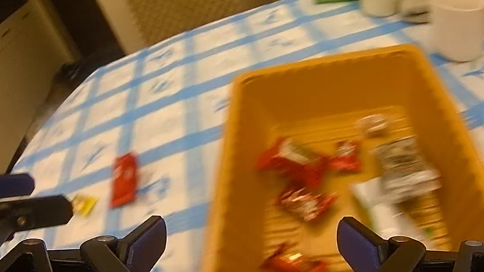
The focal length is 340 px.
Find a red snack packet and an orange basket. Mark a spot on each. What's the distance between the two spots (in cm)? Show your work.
Red snack packet: pixel (303, 166), depth ≈ 30.8 cm
Orange basket: pixel (310, 101), depth ≈ 37.5 cm
Offset across the image ≈ 7.1 cm
Depth offset = 37.5 − 30.8 = 6.7 cm
Distance = √(offset across the image² + depth offset²) = √(7.1² + 6.7²) = 9.8 cm
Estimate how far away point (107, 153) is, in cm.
46.9
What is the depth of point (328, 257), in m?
0.26
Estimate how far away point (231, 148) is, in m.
0.30
